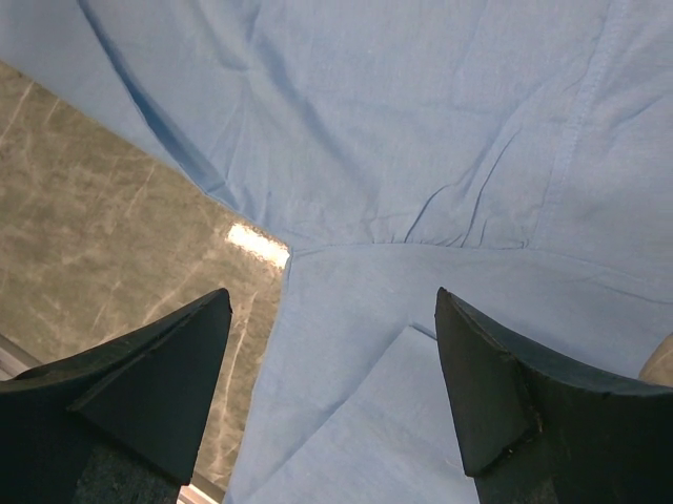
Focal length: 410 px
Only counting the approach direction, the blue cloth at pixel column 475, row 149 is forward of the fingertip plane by 11.2cm.
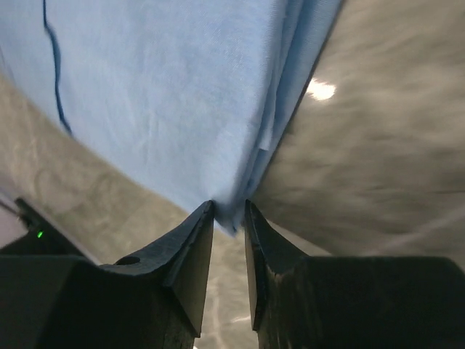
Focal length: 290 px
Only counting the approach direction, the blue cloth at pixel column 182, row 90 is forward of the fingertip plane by 3.7cm.
